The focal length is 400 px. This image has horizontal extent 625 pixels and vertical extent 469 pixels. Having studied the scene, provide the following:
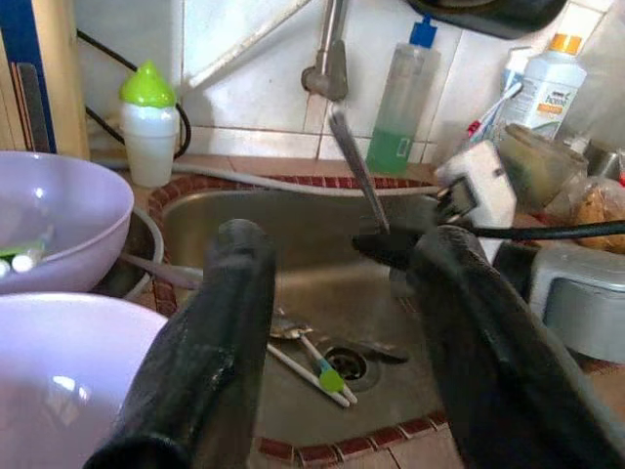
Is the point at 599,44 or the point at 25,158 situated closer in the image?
the point at 25,158

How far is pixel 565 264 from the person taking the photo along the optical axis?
0.222 meters

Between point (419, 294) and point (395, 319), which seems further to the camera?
point (395, 319)

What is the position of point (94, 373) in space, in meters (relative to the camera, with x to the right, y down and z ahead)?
(-0.088, 0.057, 0.157)

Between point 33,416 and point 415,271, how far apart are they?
15.2 cm

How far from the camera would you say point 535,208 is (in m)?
0.544

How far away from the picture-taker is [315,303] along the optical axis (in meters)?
0.528

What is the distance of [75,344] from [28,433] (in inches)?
1.31

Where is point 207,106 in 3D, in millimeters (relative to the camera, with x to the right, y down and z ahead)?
(-129, -153, 473)

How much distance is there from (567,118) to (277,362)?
0.600m

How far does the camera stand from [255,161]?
1.686 feet

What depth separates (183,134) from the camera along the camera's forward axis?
0.466 m

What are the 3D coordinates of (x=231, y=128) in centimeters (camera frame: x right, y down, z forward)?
(-10.6, -13.3, 50.0)

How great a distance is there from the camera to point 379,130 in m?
0.552

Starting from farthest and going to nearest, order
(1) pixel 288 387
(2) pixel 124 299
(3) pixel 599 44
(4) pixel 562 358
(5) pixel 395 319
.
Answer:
(3) pixel 599 44, (5) pixel 395 319, (1) pixel 288 387, (2) pixel 124 299, (4) pixel 562 358

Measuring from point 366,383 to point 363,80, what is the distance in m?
0.392

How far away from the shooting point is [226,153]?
0.511 metres

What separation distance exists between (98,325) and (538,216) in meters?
0.558

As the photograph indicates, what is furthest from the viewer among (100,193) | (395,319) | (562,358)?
(395,319)

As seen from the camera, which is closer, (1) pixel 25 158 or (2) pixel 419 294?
(2) pixel 419 294

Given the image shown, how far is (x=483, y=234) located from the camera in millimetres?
234

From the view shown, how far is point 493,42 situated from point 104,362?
0.664 meters

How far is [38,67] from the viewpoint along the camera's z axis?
0.258m
